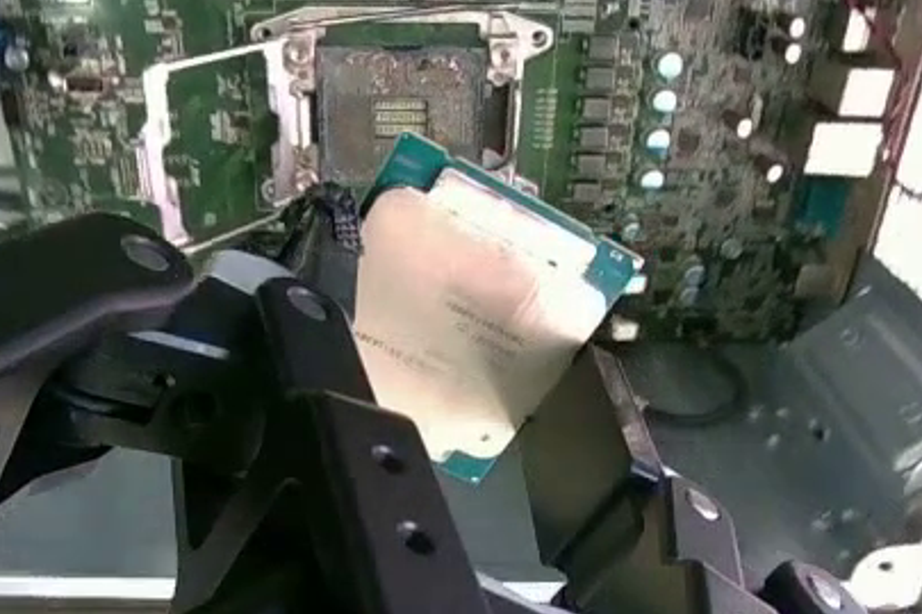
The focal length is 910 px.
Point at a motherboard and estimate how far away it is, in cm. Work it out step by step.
Position in the image: (599, 17)
Opposite edges: (5, 89), (813, 89)
Apparent size = 813 - 5 = 808 px
Real size ≈ 28.8 cm
Depth = focal length * real size / apparent size = 910 * 28.8 / 808 = 32.4 cm
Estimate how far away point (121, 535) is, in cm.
26.3
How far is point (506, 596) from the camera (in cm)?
9.2
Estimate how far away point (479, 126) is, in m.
0.324
